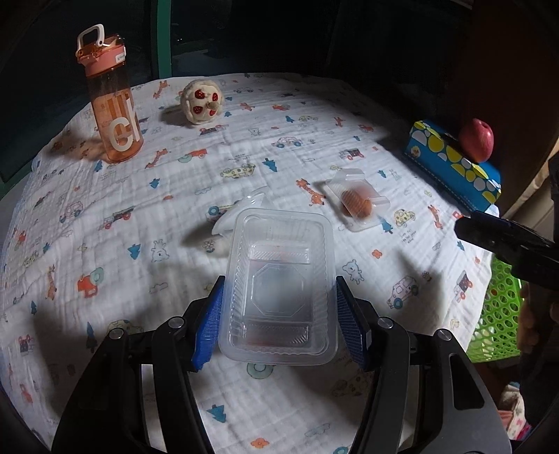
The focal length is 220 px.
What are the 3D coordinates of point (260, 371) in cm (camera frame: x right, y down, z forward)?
(-1.7, 12.0, 14.7)

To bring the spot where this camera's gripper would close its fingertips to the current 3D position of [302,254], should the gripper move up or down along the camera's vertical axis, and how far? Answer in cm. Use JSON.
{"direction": "up", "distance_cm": 1.9}

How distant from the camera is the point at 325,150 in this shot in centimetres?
34.6

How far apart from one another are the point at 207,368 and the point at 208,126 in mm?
375

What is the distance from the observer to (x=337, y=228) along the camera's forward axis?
247 millimetres

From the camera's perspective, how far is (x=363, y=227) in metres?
0.253

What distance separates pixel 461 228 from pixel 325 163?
23.2cm

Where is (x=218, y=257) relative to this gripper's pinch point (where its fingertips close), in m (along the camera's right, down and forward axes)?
(-0.062, -0.004, 0.076)

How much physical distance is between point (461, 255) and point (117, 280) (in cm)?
44.7

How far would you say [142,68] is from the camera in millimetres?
334

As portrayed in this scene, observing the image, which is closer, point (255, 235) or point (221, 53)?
point (255, 235)

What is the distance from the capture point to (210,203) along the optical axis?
0.805 feet

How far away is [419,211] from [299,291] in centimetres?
27.6

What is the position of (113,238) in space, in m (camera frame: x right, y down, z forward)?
(-0.197, 0.015, 0.195)

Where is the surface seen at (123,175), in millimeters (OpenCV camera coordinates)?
(-241, -76, 256)

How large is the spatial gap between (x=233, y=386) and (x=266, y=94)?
57.9cm

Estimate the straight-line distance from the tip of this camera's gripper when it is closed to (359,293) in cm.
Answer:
11.1

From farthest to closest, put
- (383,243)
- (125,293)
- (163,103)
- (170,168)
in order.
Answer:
(163,103)
(170,168)
(383,243)
(125,293)

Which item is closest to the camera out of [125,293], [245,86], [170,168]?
[125,293]

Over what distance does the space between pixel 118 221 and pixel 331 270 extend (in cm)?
24.8

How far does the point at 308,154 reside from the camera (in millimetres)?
330

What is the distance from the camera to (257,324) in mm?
109

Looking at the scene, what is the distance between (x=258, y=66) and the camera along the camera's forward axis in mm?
526

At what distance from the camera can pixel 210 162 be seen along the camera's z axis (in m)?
0.289

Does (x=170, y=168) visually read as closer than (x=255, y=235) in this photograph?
No

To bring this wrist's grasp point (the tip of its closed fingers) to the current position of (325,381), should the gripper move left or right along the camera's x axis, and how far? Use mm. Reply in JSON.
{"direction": "right", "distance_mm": 37}
